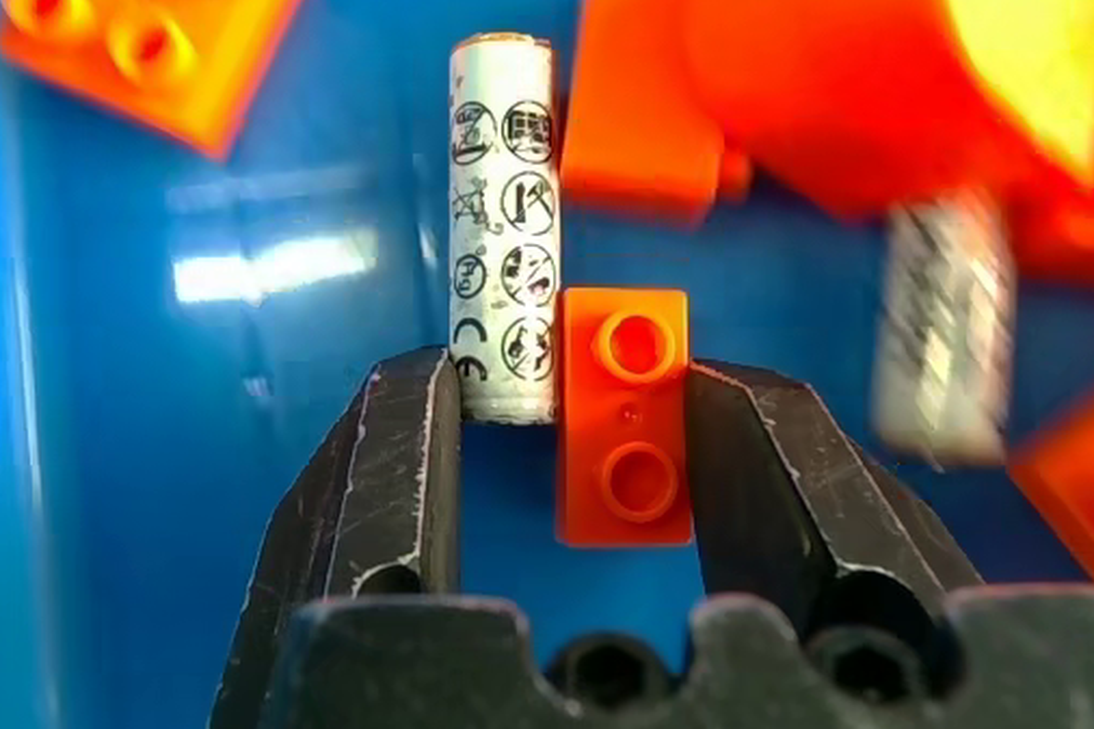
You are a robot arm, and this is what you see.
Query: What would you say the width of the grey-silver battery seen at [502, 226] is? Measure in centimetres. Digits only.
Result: 1.4
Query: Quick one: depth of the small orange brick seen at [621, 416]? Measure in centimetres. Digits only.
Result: 10.7
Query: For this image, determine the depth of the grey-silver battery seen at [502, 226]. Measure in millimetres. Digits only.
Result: 107
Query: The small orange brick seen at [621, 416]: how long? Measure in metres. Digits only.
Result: 0.032
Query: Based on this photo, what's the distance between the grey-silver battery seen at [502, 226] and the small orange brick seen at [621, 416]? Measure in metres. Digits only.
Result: 0.028
